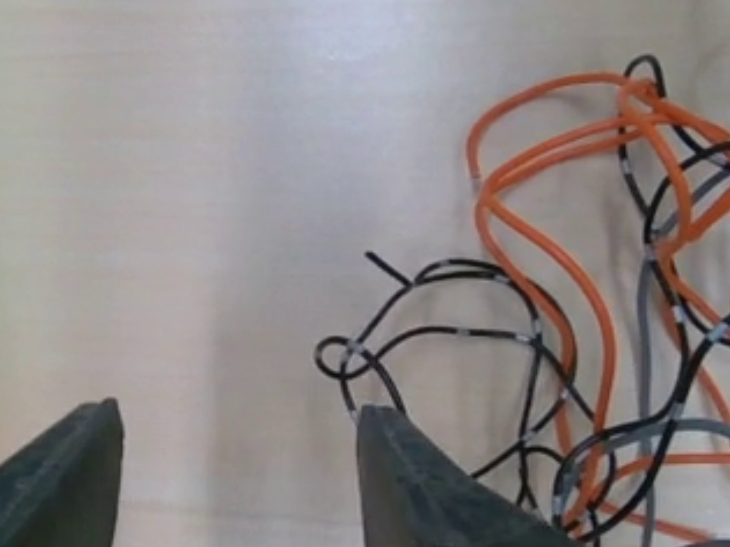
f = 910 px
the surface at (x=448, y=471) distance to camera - 11 centimetres
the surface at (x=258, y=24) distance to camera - 21 centimetres
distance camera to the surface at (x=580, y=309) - 20 centimetres
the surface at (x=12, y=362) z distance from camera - 21 centimetres
